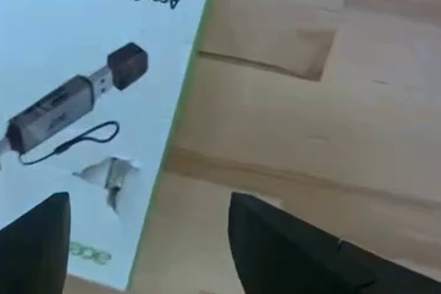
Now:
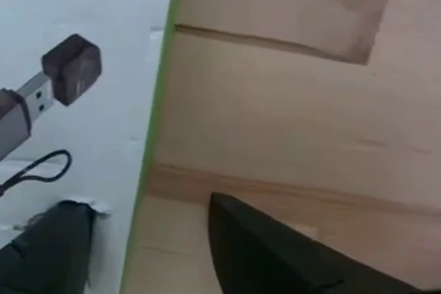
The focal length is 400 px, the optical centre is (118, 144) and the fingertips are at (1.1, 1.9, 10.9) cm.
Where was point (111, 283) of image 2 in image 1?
[137, 218]
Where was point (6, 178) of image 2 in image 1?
[72, 137]
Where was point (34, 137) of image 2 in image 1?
[95, 110]
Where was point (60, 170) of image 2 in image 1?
[110, 135]
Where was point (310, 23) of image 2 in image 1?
[282, 50]
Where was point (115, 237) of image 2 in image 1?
[143, 184]
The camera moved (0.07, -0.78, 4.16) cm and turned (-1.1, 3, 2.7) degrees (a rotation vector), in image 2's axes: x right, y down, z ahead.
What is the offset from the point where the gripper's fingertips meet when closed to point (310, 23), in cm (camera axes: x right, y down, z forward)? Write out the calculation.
Same point in image 1: (282, 50)
Lens distortion: small
Corrected for the turn = (282, 50) rotated by (1.1, -3, -2.7) degrees = (254, 37)
Shift in x = 254 - 310 = -56 px
Pixels from centre = 254 - 118 = 136 px
Depth = (focal length · move right - pixels from centre · move ahead) / shift = (400 · 0.07 - 136 · 4.16) / (-56) = (28 - 565.76) / (-56) = -537.76 / (-56) = 9.6 cm
Right of the camera = (x - centre x) · depth / focal length = (310 - 118) · 9.6 / 400 = 4.6 cm
Down from the camera = (y - centre y) · depth / focal length = (23 - 144) · 9.6 / 400 = -2.9 cm
Offset = (right, down, depth) - fingertips = (4.6, -2.9, 9.6) - (1.1, 1.9, 10.9) = (3.5, -4.8, -1.3) cm
Would closing now pinch that exact spot? no
